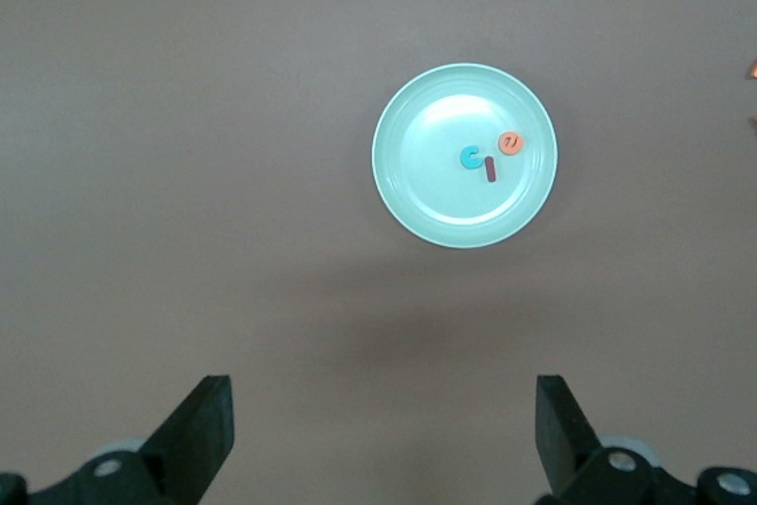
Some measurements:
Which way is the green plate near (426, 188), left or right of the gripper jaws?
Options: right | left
right
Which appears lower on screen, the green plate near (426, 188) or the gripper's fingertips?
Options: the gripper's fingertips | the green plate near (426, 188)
the gripper's fingertips
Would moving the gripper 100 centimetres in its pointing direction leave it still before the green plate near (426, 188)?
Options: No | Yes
No
